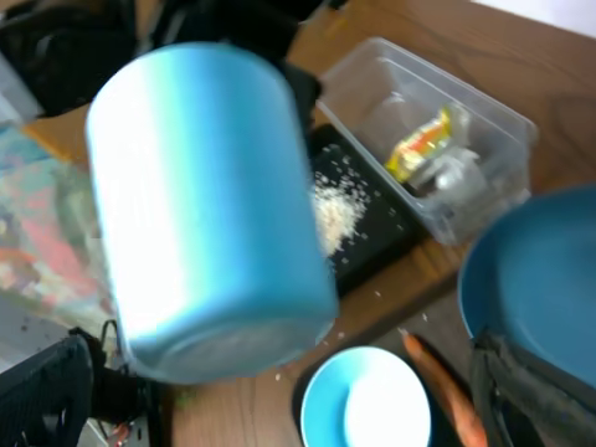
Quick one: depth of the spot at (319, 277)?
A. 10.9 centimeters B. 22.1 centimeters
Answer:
A
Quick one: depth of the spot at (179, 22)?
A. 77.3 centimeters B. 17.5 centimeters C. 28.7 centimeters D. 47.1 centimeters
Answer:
B
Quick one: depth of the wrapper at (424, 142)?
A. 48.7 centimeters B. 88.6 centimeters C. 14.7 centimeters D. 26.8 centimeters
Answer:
A
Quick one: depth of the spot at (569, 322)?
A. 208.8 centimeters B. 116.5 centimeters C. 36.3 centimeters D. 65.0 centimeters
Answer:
C
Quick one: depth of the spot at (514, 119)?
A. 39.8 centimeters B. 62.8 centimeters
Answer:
A
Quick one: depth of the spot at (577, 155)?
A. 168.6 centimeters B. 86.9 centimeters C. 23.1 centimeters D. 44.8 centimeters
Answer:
D
